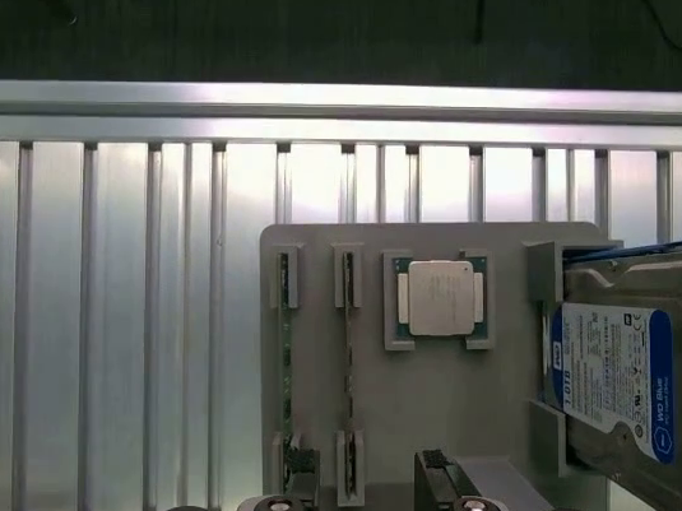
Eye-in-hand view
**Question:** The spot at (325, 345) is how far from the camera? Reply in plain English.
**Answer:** The camera is separated from the spot at (325, 345) by 11.7 in.

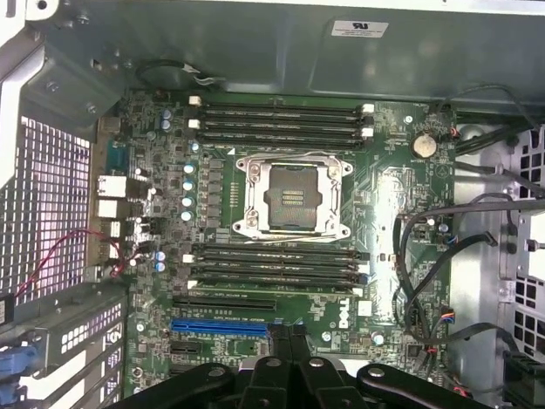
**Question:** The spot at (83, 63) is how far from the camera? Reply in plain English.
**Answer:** The camera is separated from the spot at (83, 63) by 8.2 in.

